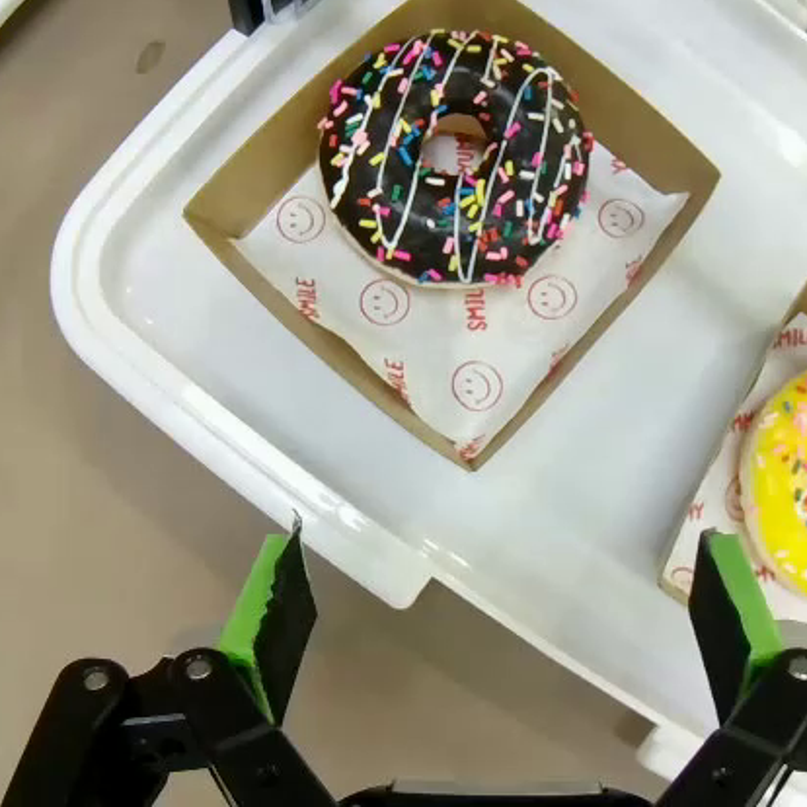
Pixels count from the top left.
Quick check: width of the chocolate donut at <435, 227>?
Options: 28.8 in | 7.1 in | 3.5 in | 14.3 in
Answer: 3.5 in
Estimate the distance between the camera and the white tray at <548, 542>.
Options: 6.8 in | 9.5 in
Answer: 9.5 in
